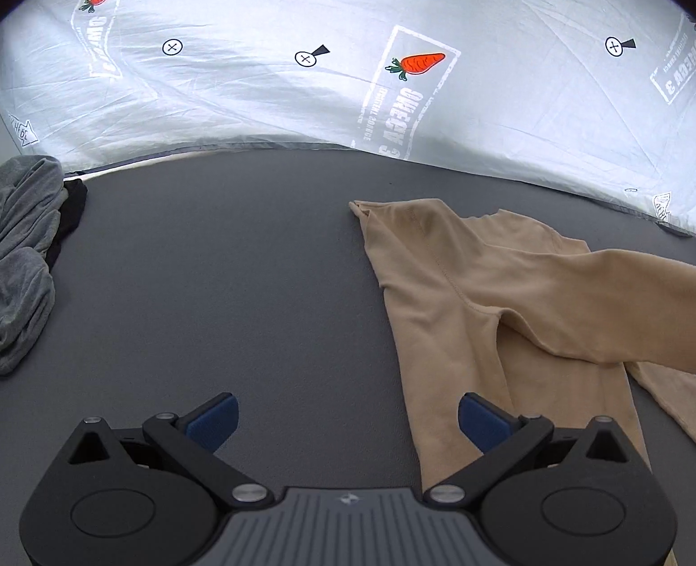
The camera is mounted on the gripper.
### How far away from the viewer does the surface at (537,354) sit?
Roughly 0.270m

### Guess how far the surface at (528,359) is from the lens.
Roughly 0.266m

### Which sits closer to the camera, the surface at (398,326) or the surface at (262,212), in this frame?
The surface at (398,326)

### how far is the surface at (121,353) from the surface at (453,290) in real life
Roughly 0.315m

### Which is the far one, the surface at (453,290) or the surface at (467,117)?
The surface at (467,117)

### What is the depth value of the surface at (121,353)?
Roughly 0.254m

